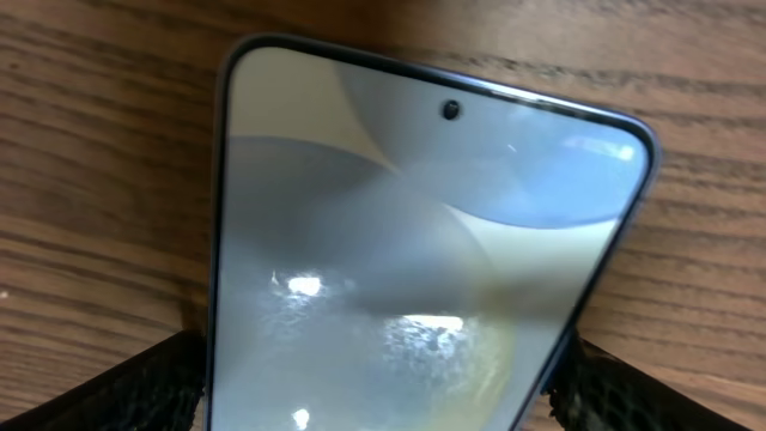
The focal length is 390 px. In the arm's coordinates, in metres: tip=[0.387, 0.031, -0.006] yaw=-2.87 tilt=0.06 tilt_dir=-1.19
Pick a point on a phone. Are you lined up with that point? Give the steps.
Phone: pixel (429, 189)
Going straight down, the gripper lands at: (380, 353)
Offset right in the image ≈ 0.008 m
Offset up in the image ≈ 0.044 m
Image right, in the arm's axes = (cos(yaw), sin(yaw)) = (cos(-2.87), sin(-2.87)) = (-0.963, -0.268)
Image up, in the arm's axes = (-sin(yaw), cos(yaw)) = (0.268, -0.963)
Move = offset right * image right + offset up * image up = 0.008 * (-0.963, -0.268) + 0.044 * (0.268, -0.963) = (0.004, -0.045) m
Goal = tip + move = (0.387, 0.031) + (0.004, -0.045) = (0.391, -0.014) m
Distance to move = sqrt(0.004^2 + (-0.045)^2) = 0.045 m
Lined up (within 0.02 m)? 0.045 >= 0.02, so no
